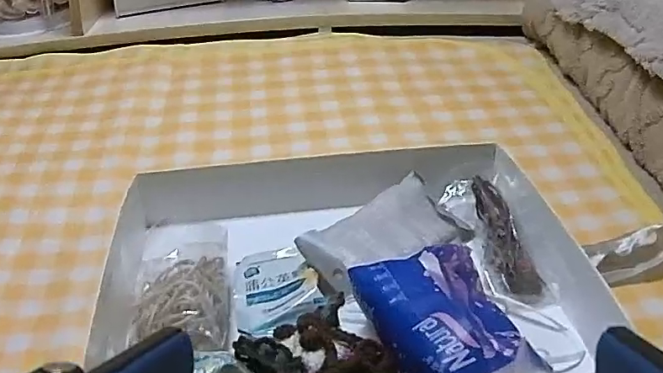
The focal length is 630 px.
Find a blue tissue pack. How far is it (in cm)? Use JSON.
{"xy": [449, 335], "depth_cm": 31.8}
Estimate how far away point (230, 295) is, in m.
0.430
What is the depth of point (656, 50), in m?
0.593
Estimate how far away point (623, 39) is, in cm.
64.1
